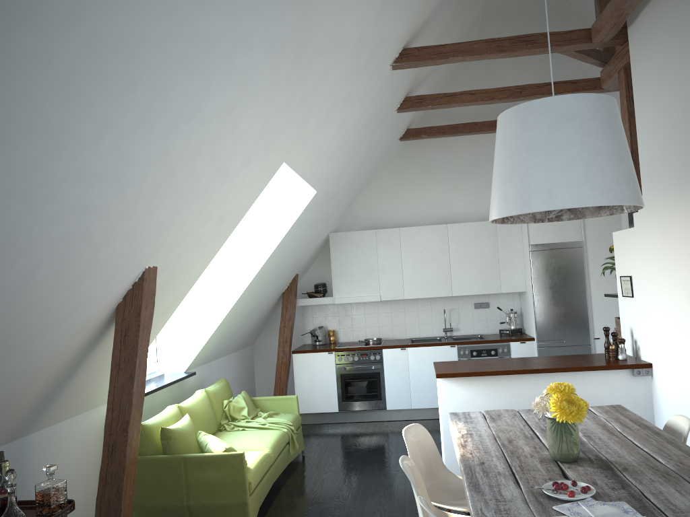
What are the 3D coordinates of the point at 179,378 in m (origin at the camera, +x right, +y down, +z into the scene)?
(-1.48, 1.08, 5.34)

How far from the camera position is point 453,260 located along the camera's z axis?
24.5 feet

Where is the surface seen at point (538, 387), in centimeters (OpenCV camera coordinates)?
(156, 104, 482)

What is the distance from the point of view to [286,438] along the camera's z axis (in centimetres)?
528

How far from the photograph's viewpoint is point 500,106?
792cm

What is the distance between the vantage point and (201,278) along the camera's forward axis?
18.9 feet

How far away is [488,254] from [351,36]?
427cm

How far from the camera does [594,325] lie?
22.9 ft

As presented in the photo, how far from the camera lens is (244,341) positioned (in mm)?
7453

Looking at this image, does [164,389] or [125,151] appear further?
[164,389]

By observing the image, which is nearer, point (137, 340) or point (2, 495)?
point (2, 495)

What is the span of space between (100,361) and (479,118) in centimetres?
596

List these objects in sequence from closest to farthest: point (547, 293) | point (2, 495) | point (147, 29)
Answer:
1. point (147, 29)
2. point (2, 495)
3. point (547, 293)

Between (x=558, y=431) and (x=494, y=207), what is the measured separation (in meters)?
1.10

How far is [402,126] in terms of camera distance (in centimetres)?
727

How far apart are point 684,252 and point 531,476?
2198mm

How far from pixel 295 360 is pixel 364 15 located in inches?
183

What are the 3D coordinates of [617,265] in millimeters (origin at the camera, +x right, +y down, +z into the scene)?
(2423, 63, 5313)

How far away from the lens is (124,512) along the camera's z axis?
3.33 m

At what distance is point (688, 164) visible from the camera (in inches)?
151

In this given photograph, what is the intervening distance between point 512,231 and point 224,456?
15.5 feet

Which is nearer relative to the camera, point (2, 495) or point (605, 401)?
point (2, 495)

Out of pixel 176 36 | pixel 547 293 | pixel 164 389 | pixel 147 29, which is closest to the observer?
pixel 147 29
